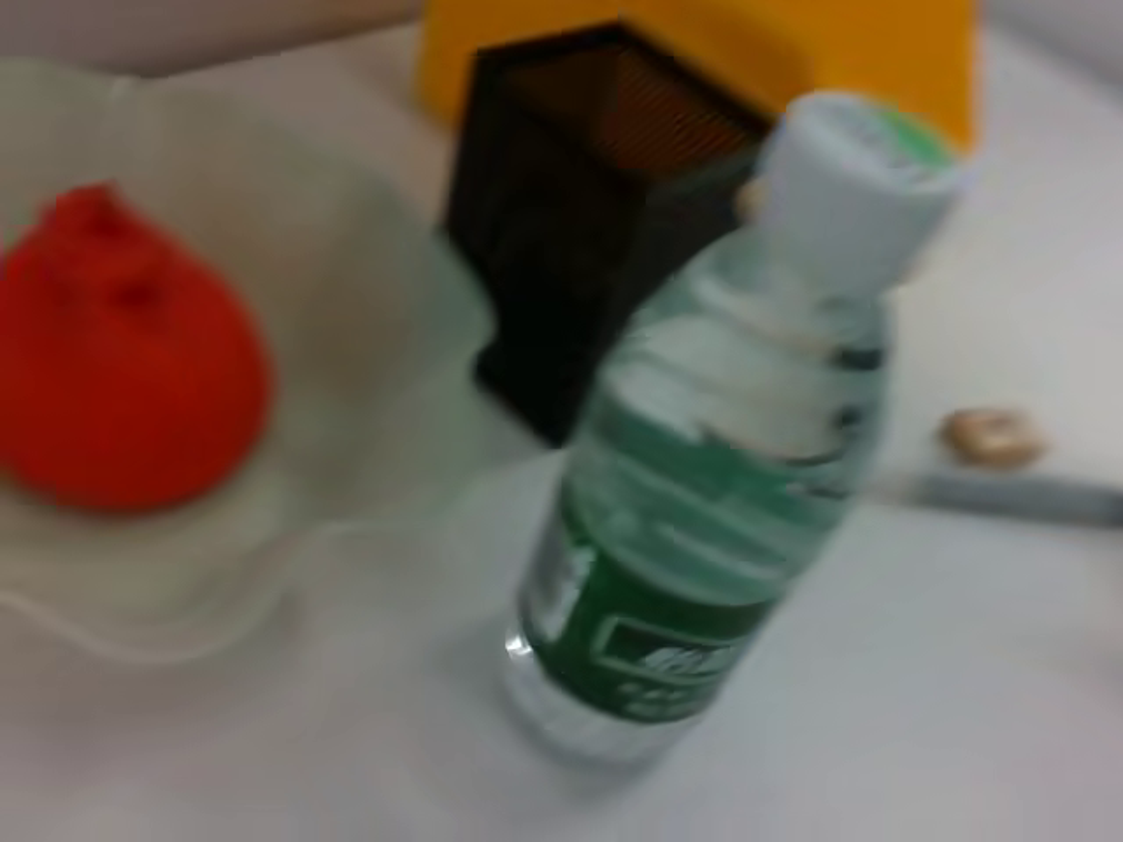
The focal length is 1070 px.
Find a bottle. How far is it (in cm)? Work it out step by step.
Position in the image: (730, 420)
Opposite edges: (603, 370), (856, 492)
Apparent span = √((856 - 603)² + (492 - 370)²) = 281 px
Physical span ≈ 5.6 cm
Depth = focal length × physical span / apparent span = 1070 × 5.6 / 281 = 21.3 cm
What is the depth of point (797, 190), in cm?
17.8
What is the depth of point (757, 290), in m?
0.191
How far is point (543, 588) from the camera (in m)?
0.257
